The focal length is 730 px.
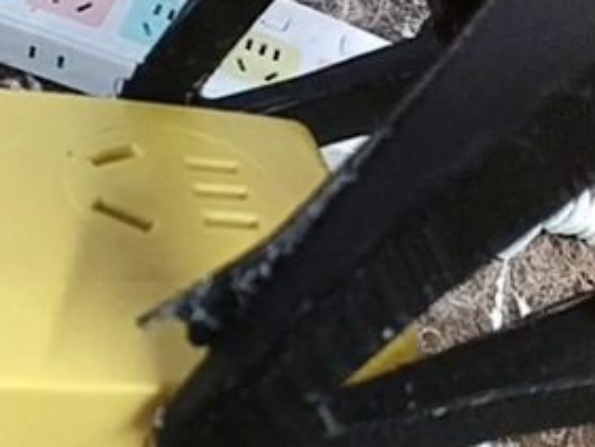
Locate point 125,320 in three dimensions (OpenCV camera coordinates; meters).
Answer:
(-0.018, 0.011, 0.077)

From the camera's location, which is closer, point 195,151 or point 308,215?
point 308,215

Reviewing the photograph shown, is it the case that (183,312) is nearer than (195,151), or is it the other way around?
(183,312)

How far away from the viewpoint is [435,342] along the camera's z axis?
301 millimetres

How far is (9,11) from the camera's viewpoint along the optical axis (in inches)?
10.69

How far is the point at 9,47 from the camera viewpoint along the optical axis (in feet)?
0.925

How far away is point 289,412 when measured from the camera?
6.6 centimetres

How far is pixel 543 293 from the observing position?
33.9 centimetres

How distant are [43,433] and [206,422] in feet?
0.063

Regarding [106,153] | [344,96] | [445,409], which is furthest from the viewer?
[344,96]

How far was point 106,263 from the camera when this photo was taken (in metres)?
0.083

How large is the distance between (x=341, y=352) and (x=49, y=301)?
0.033m

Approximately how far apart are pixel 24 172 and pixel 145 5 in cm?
22.6

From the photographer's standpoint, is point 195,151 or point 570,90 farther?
point 195,151

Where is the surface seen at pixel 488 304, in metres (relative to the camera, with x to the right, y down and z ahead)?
(0.087, 0.035, 0.323)

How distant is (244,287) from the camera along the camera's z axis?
0.066 metres

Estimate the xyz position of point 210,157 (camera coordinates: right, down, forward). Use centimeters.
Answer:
(-1.3, -1.0, 10.5)

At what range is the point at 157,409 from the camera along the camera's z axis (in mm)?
73

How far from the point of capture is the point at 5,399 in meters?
0.067

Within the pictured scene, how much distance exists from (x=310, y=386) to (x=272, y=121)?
0.061 meters

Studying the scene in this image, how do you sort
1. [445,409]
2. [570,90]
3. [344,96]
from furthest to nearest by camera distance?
[344,96] > [445,409] > [570,90]

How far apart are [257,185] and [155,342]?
3.4cm

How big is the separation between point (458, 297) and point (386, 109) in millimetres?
200
